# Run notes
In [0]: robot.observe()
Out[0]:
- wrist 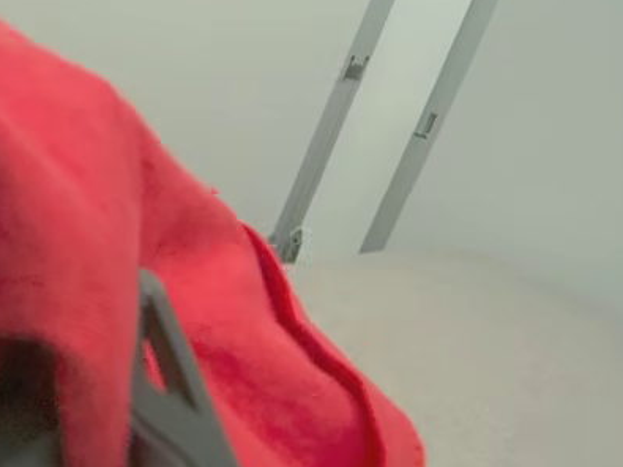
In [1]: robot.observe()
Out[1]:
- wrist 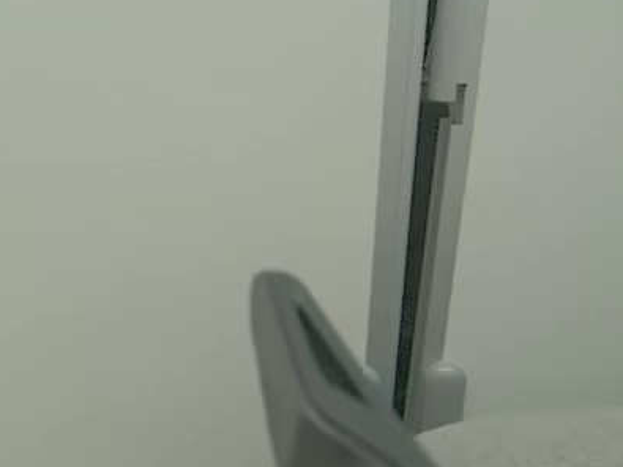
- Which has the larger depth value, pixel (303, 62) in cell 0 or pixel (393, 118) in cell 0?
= pixel (393, 118) in cell 0
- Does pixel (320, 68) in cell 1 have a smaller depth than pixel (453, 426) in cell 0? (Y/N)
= N
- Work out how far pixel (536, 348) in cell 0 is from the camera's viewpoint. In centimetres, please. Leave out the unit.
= 66.3
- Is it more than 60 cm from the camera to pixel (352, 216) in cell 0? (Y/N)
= Y
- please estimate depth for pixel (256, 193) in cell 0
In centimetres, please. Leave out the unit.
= 112.5
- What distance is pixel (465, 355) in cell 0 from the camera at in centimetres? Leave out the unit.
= 58.9
